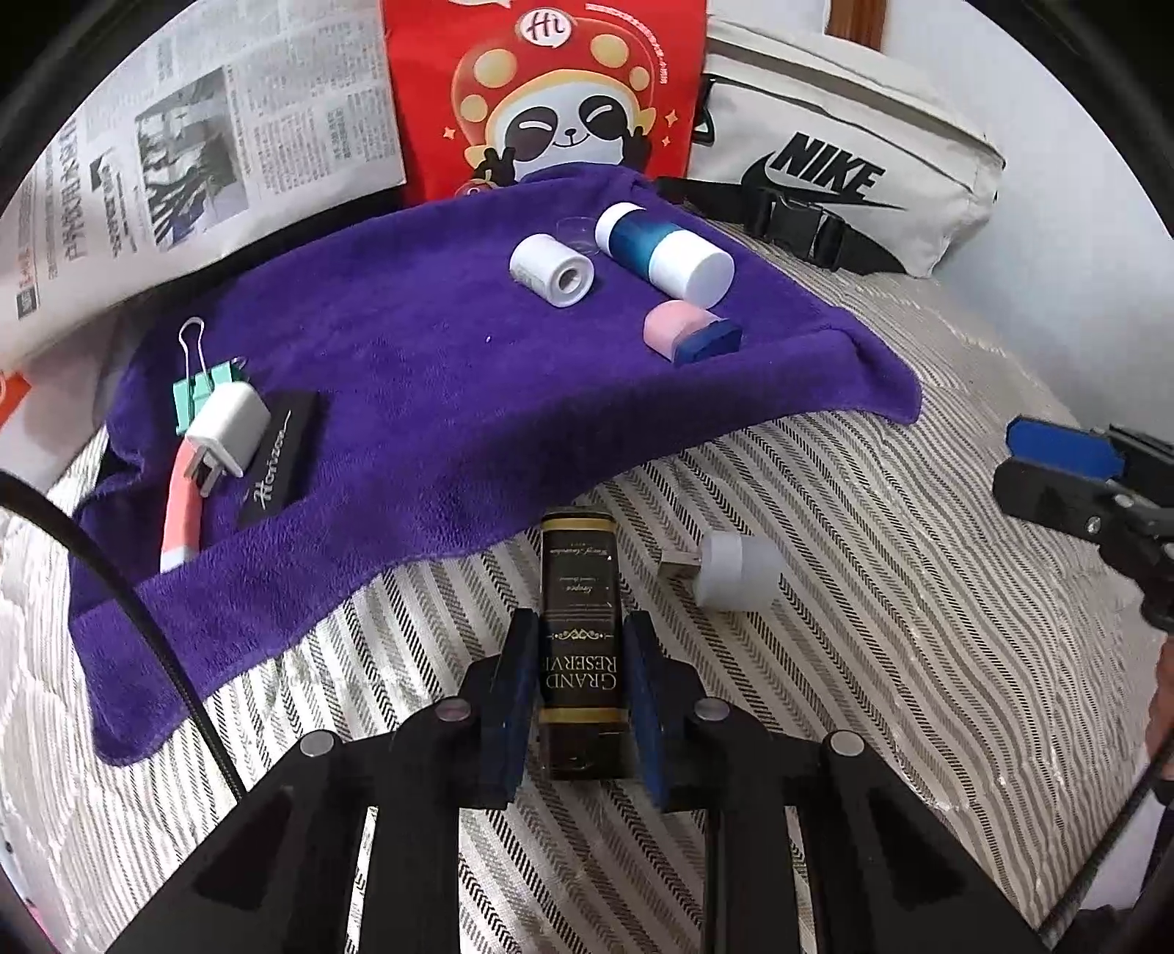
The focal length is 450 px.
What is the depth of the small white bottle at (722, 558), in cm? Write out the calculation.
Physical span ≈ 2.2 cm
Edges: (715, 609), (727, 531)
Span in pixels = √((727 − 715)² + (609 − 531)²) = 79 px
Depth = focal length × physical span / span in pixels = 450 × 2.2 / 79 = 12.5 cm
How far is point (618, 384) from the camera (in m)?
0.128
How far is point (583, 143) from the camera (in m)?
0.237
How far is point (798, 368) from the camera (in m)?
0.151
